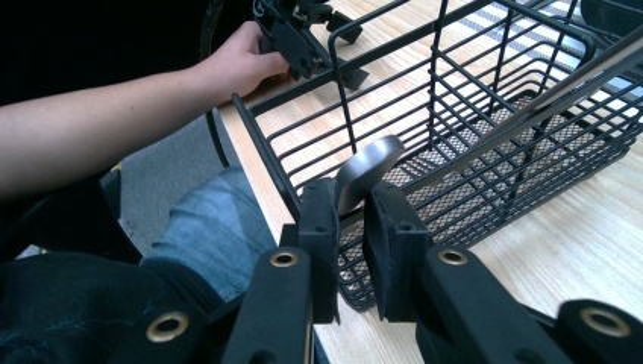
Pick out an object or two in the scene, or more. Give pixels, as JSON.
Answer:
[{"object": "grey metal utensil handle", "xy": [363, 172]}]

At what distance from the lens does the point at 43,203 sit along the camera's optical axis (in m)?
0.354

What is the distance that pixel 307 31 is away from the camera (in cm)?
32.0

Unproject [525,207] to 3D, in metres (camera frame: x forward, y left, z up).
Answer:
(0.224, -0.140, -0.017)

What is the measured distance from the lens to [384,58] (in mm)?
377

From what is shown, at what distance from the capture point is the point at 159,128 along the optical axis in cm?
36.0

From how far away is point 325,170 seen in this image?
0.299 metres

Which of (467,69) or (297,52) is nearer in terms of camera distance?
(297,52)

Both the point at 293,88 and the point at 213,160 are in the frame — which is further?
the point at 213,160

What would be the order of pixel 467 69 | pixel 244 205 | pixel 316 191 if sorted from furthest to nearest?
pixel 244 205, pixel 467 69, pixel 316 191

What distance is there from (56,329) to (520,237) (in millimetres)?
296

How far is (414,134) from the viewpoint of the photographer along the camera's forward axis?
0.294 meters

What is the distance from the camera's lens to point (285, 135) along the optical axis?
340 millimetres

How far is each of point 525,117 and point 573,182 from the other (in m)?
0.142

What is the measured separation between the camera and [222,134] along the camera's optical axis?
56.28 inches

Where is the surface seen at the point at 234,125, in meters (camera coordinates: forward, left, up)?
(0.372, 0.098, 0.064)

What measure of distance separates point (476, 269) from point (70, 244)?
0.507m

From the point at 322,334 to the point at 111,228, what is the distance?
0.386 m
